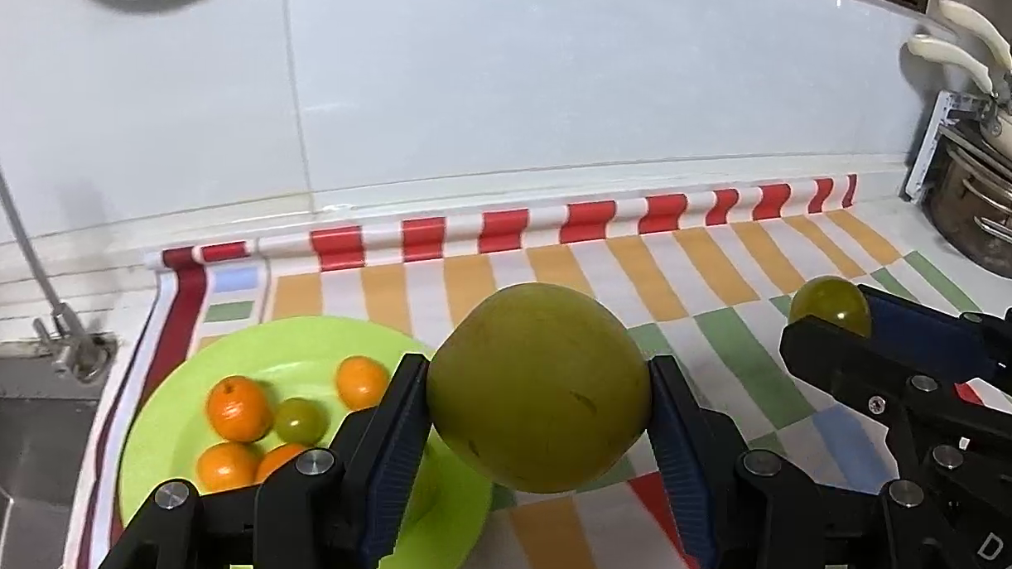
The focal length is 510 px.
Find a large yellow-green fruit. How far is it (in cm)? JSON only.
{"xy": [540, 387], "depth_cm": 9.4}
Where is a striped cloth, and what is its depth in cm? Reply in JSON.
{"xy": [710, 269], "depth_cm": 42.7}
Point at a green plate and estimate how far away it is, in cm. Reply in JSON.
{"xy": [412, 552], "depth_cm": 20.3}
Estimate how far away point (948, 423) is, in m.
0.073
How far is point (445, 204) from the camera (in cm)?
41.2
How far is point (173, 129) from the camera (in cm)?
31.0
